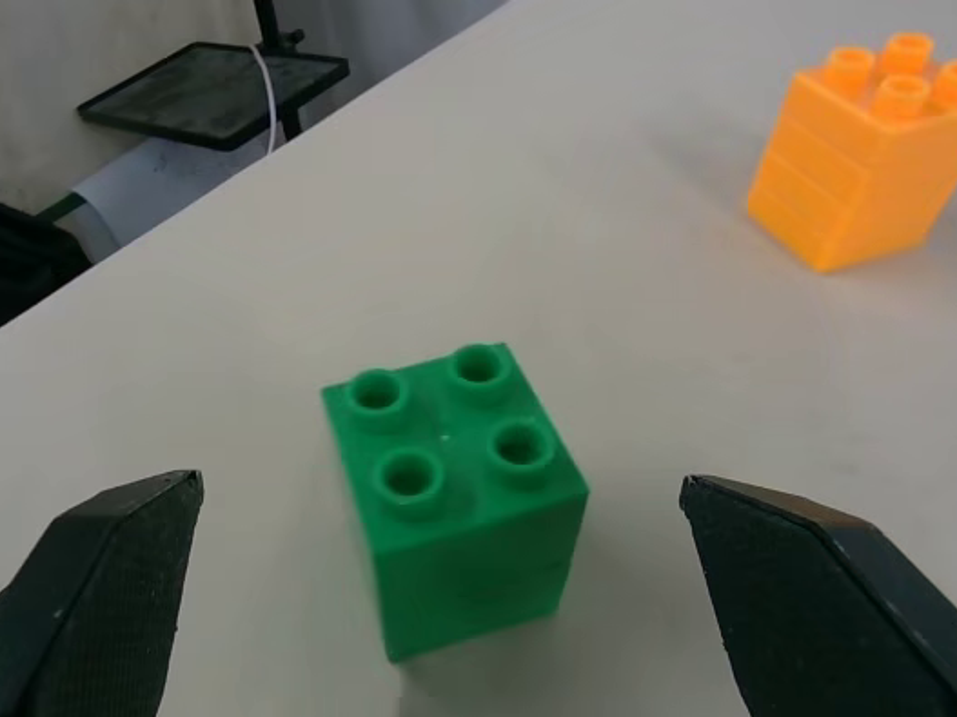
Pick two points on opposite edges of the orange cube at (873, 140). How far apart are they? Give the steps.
Real size ≈ 6.0 cm
Endpoints: (812, 263), (925, 36)
Size in the image = √((925 − 812)² + (263 − 36)²) = 254 px
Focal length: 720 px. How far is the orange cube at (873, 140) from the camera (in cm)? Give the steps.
Distance from the camera = focal length × real size / size in the image = 720 × 6.0 / 254 = 17.0 cm
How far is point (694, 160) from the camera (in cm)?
22.4
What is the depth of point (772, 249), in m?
0.19
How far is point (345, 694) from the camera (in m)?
0.12
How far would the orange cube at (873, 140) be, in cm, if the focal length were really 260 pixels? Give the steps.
Distance from the camera = focal length × real size / size in the image = 260 × 6.0 / 254 = 6.1 cm
